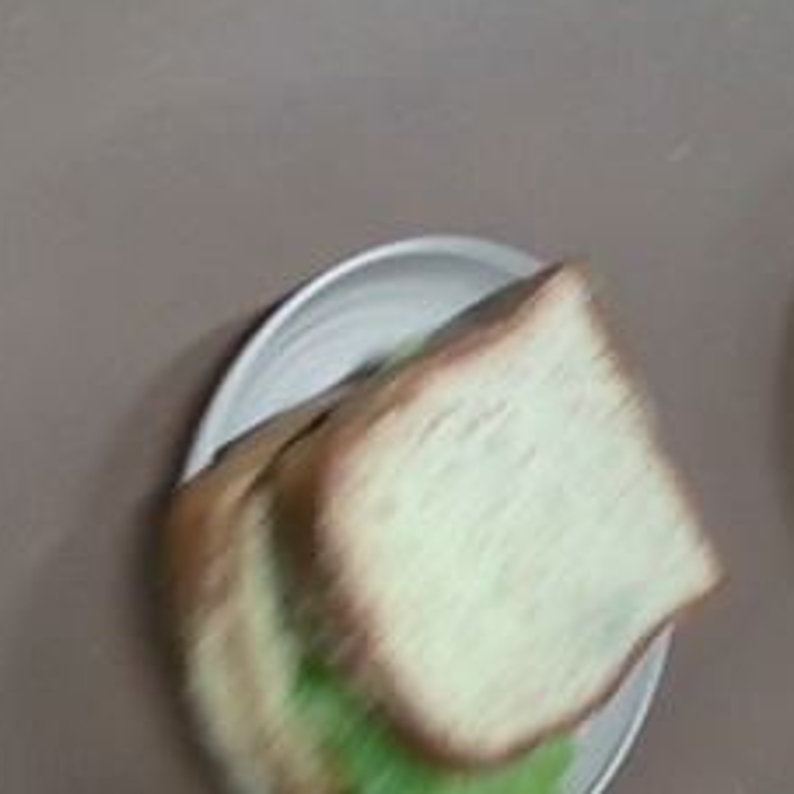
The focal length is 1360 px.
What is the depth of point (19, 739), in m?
0.354
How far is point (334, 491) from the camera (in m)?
0.333
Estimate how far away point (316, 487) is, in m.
0.334
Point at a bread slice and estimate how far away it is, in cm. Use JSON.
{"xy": [487, 526], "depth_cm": 36.6}
